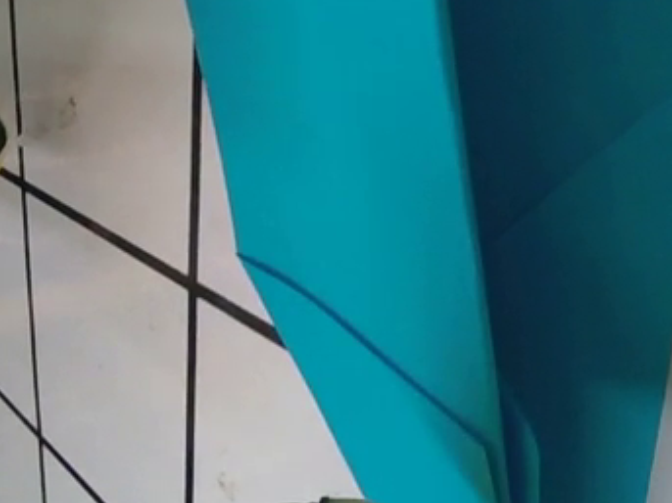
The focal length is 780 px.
Query: Work out which of the spot at pixel (108, 118) and the spot at pixel (332, 188) is closer to the camera.
Result: the spot at pixel (332, 188)
Query: Work out which of the spot at pixel (578, 425) and the spot at pixel (134, 198) is closer to the camera.
Result: the spot at pixel (578, 425)
Query: Work out which of the spot at pixel (565, 386) and the spot at pixel (118, 460) is closer to the camera.
Result: the spot at pixel (565, 386)
Query: Please report the distance between the lens and the spot at pixel (59, 402). [inches] A rough figure will do.
Result: 11 inches
Query: Judging from the image, how far is the spot at pixel (108, 118) from the spot at pixel (578, 425)? [inches] A rough figure will do.
Result: 6 inches
